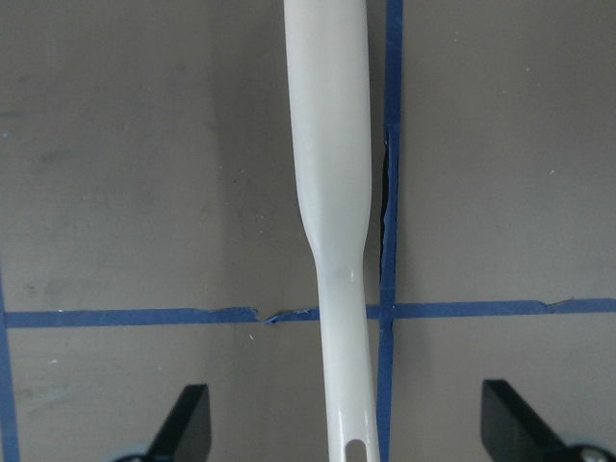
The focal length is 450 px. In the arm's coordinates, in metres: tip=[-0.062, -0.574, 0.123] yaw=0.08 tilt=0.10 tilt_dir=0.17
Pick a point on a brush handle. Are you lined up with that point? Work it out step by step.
Brush handle: pixel (325, 29)
Where the gripper would land: (323, 340)
Gap right in the image ~ 0.003 m
Gap up in the image ~ 0.148 m
Image right, in the arm's axes = (cos(yaw), sin(yaw)) = (cos(0.08), sin(0.08)) = (0.997, 0.080)
Image up, in the arm's axes = (-sin(yaw), cos(yaw)) = (-0.080, 0.997)
Move = gap right * image right + gap up * image up = 0.003 * (0.997, 0.080) + 0.148 * (-0.080, 0.997) = (-0.009, 0.148) m
Target = tip + move = (-0.062, -0.574) + (-0.009, 0.148) = (-0.071, -0.426) m
Length of the move = sqrt((-0.009)**2 + 0.148**2) = 0.148 m
Lined up (within 0.02 m)? 0.148 >= 0.02, so no
